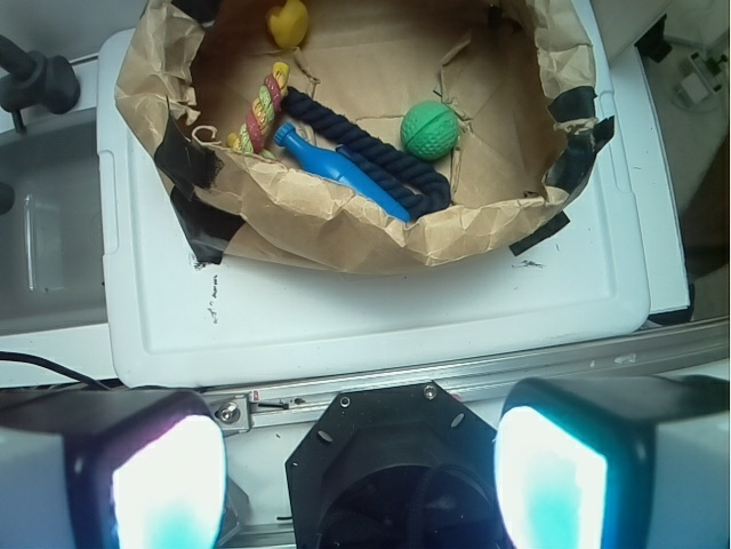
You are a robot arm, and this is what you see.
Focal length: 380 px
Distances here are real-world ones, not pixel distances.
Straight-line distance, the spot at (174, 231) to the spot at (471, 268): 278 mm.
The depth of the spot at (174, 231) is 351 mm.
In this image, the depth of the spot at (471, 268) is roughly 343 mm.
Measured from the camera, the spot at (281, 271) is 346 mm away.
